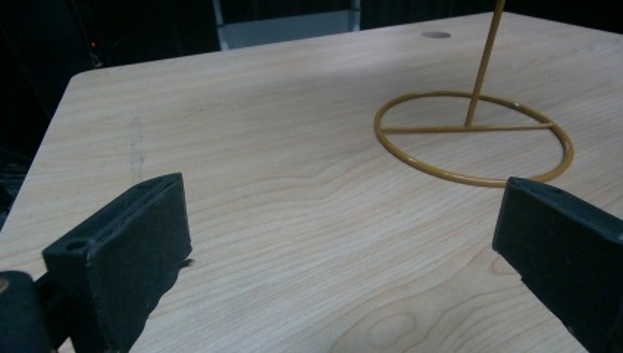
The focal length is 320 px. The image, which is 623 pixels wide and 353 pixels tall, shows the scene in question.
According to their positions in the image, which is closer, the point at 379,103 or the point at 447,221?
the point at 447,221

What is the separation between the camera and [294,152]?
0.871ft

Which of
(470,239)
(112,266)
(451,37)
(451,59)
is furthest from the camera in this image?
(451,37)

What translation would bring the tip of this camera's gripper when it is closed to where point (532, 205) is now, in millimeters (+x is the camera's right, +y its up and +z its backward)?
(37, 2, 48)

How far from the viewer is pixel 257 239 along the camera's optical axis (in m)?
0.191

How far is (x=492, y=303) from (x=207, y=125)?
0.266 meters

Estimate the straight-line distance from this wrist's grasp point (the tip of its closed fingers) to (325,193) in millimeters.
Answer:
109

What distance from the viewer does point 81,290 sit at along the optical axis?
0.190ft

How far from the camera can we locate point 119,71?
1.466 feet

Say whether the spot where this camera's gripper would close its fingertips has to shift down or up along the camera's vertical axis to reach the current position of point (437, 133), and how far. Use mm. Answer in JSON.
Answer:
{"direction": "up", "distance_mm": 46}

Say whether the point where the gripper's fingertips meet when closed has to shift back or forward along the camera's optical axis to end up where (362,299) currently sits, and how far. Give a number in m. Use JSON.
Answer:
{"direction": "forward", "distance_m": 0.044}

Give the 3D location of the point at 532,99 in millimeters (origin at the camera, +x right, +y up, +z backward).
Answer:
(232, 82, -332)

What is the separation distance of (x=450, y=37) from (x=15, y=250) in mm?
598

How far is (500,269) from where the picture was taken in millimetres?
168

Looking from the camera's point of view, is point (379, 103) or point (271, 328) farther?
point (379, 103)

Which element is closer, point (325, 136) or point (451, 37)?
point (325, 136)

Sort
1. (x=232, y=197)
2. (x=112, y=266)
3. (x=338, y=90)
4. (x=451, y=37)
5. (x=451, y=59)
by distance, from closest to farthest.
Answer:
(x=112, y=266) → (x=232, y=197) → (x=338, y=90) → (x=451, y=59) → (x=451, y=37)

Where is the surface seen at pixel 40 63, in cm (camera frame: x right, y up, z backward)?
(-91.9, 38.3, -107.3)

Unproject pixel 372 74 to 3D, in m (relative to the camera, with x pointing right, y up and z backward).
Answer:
(0.076, 0.129, -0.401)

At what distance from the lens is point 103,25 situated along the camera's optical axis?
5.304 ft

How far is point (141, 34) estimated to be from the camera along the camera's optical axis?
5.111ft

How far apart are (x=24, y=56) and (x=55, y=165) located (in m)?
1.130

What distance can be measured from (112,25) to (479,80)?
191.5 cm

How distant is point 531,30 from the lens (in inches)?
21.72

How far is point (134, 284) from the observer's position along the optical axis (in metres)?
0.069

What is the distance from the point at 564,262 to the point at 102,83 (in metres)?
0.493

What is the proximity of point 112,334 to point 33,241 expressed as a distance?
18.8cm
